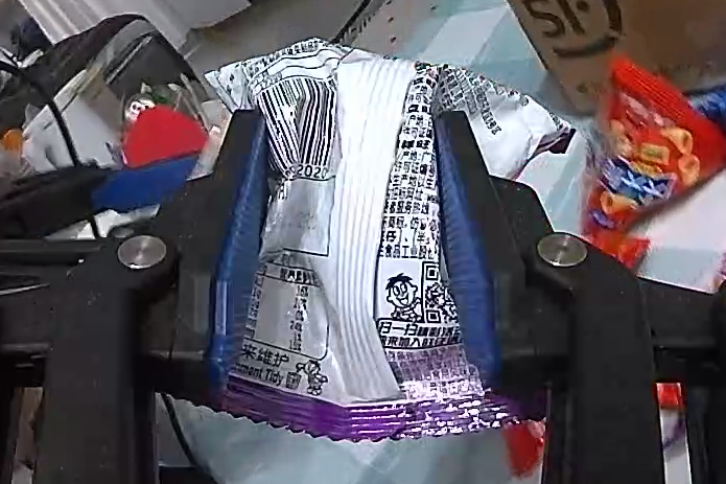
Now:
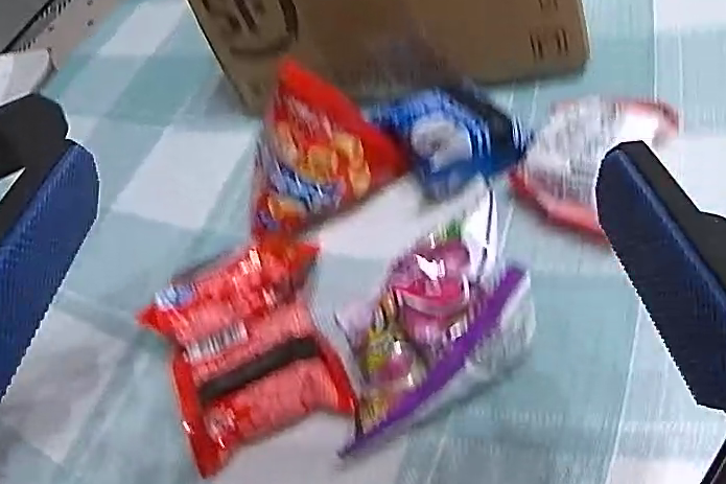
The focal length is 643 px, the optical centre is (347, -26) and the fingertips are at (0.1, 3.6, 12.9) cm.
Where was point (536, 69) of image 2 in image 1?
out of view
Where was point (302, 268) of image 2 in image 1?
[634, 261]
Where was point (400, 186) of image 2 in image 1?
out of view
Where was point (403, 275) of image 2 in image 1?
out of view
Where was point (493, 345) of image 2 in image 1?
out of view
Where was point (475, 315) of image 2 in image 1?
out of view
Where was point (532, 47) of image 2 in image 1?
out of view
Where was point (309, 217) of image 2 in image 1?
[641, 211]
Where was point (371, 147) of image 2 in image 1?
[700, 137]
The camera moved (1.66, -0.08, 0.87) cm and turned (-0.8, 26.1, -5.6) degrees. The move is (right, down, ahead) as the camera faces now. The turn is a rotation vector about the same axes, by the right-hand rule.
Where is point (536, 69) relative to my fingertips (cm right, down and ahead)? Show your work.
In image 1: out of view, so can't triangulate
Estimated depth ≈ 36.7 cm
Right of the camera ≈ 11.2 cm
Down from the camera ≈ 5.7 cm
From the fingertips = (right, down, depth) - fingertips = (11.2, 5.7, 36.7) - (0.1, 3.6, 12.9) = (11.1, 2.1, 23.8) cm
Between the fingers? no
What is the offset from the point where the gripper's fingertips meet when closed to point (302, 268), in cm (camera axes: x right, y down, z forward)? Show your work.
In image 1: (634, 261)
Lens distortion: too large to triangulate
Estimated depth ≈ 30.1 cm
Right of the camera ≈ -2.3 cm
Down from the camera ≈ 14.9 cm
From the fingertips = (right, down, depth) - fingertips = (-2.3, 14.9, 30.1) - (0.1, 3.6, 12.9) = (-2.4, 11.3, 17.2) cm
Between the fingers? no
